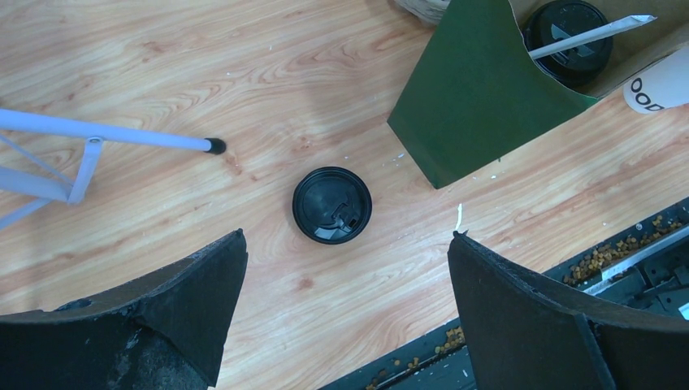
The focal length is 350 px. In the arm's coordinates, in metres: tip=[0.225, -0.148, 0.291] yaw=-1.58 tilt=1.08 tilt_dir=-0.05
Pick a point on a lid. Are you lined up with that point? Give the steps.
Lid: pixel (348, 236)
Where the gripper would land if it went straight down: (329, 255)
Error right in the picture ≈ 0.020 m
Error up in the picture ≈ 0.022 m
Picture right, in the arm's axes = (cos(yaw), sin(yaw)) = (cos(-1.58), sin(-1.58)) = (-0.009, -1.000)
Picture up, in the arm's axes = (-sin(yaw), cos(yaw)) = (1.000, -0.009)
Move = error right * picture right + error up * picture up = 0.020 * (-0.009, -1.000) + 0.022 * (1.000, -0.009) = (0.022, -0.020) m
Goal = tip + move = (0.225, -0.148) + (0.022, -0.020) = (0.247, -0.168) m
Distance to move = sqrt(0.022^2 + (-0.020)^2) = 0.030 m
Lined up (within 0.02 m)? 0.030 >= 0.02, so no
